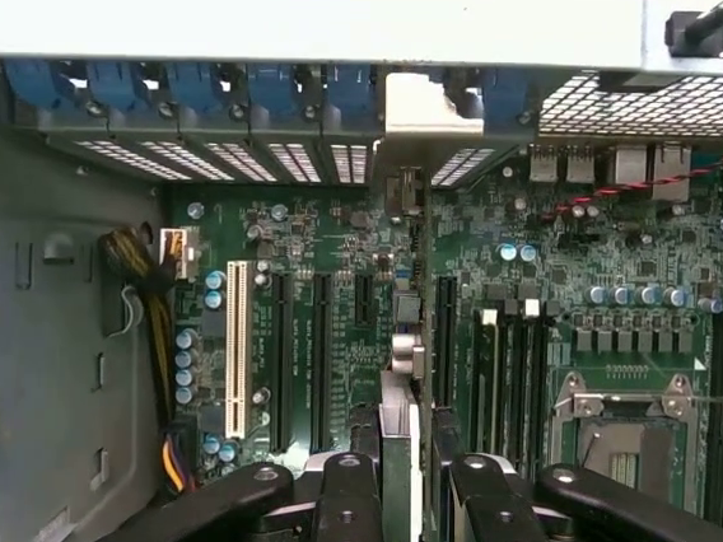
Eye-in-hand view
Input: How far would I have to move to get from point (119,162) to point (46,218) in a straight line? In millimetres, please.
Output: 37 mm.
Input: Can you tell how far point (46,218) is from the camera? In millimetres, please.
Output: 158 mm.
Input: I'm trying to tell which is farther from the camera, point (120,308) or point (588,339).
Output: Point (588,339).
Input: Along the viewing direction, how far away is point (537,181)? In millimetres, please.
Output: 235 mm.
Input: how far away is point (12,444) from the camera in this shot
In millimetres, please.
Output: 145 mm.
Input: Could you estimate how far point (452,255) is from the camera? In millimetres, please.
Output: 249 mm.
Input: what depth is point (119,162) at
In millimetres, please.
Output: 184 mm.
